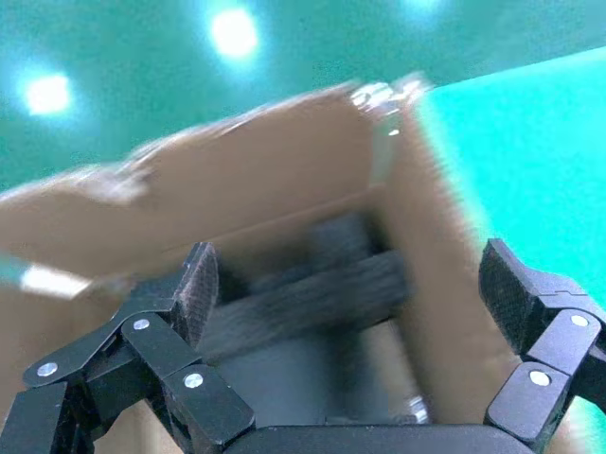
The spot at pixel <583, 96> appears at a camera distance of 15.0 in.
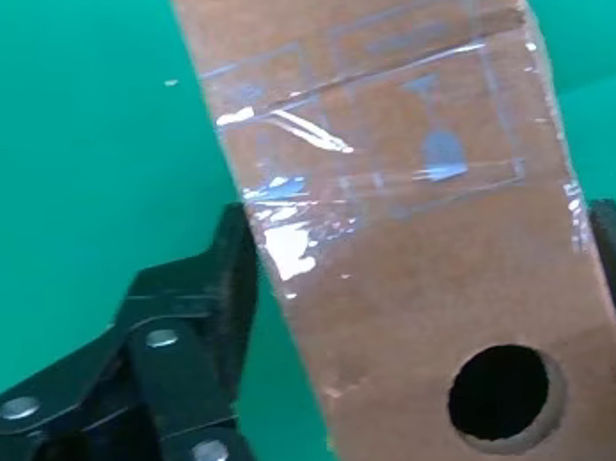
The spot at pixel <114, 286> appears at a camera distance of 15.1 in.
